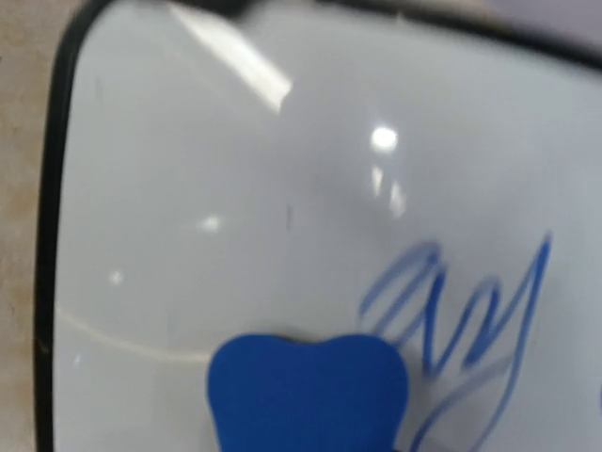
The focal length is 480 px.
**Question:** How much distance separates the camera from the spot at 130,272?
**Answer:** 9.5 cm

**Question:** Could you work out the distance between the spot at 391,362 and the spot at 329,52?
**Answer:** 6.1 cm

**Question:** Depth reading at the spot at 193,319?
**Answer:** 9.7 cm

**Question:** The spot at 594,209 — depth?
**Answer:** 9.3 cm

**Question:** Find out if the spot at 254,234 is farther than 5.1 cm from the camera
Reply YES or NO.
**Answer:** YES

**Question:** Quick sanity check: the spot at 391,362 more than 20 cm out from the camera? Reply YES or NO.
**Answer:** NO

